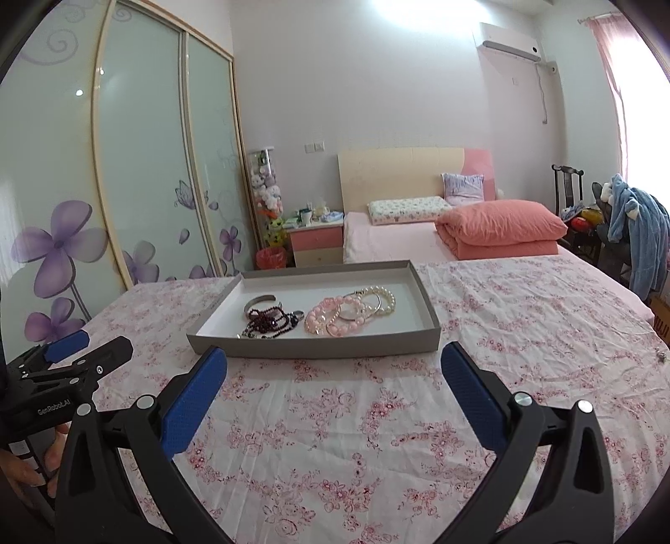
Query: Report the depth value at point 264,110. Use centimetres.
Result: 199.1 centimetres.
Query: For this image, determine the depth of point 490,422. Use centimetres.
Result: 6.0 centimetres.
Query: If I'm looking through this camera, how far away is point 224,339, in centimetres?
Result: 29.2 centimetres.
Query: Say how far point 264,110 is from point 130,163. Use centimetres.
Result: 151.4 centimetres.
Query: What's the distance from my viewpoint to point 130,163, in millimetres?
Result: 880 millimetres.
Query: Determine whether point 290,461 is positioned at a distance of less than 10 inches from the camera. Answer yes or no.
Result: Yes.
